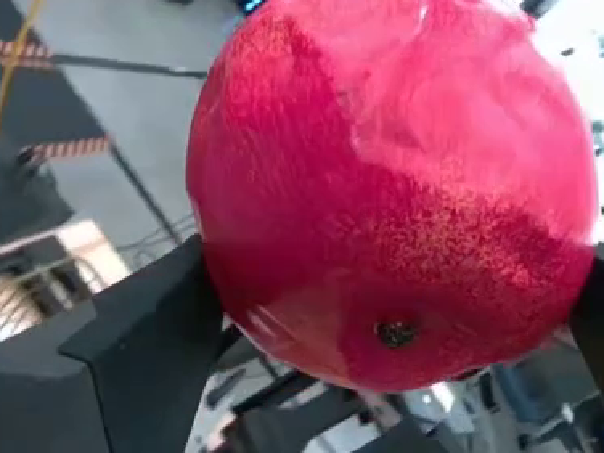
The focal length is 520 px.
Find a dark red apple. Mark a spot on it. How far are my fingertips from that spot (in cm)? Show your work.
Where the fingertips would meet: pixel (388, 259), depth ≈ 11.0 cm
Dark red apple: pixel (391, 179), depth ≈ 7.4 cm
Forward = object depth − fingertip depth = 7.4 − 11.0 = -3.6 cm
Right of the fingertips ≈ -0.3 cm
Down from the fingertips ≈ -1.8 cm
Total distance = √(forward² + right² + down²) = √((-3.6)² + (-0.3)² + (-1.8)²) = 4.0 cm
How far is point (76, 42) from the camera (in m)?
2.841
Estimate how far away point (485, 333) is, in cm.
8.2
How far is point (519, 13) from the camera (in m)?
0.086
